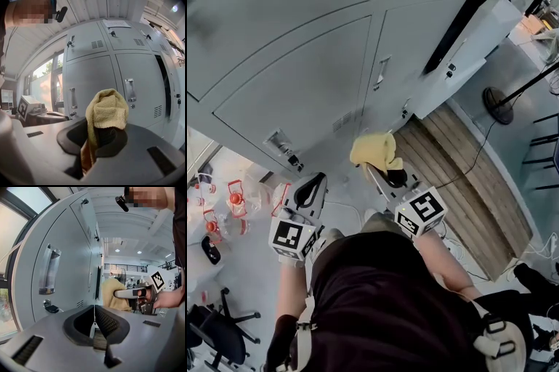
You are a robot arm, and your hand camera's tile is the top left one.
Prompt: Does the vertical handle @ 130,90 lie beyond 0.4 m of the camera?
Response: No.

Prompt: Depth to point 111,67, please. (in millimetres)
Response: 245 mm.

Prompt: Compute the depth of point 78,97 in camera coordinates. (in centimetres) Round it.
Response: 27 cm.

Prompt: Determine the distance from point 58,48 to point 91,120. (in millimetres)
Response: 1921 mm.

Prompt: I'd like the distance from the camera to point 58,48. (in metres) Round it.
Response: 1.15 m.

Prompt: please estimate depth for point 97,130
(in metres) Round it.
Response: 0.09 m.

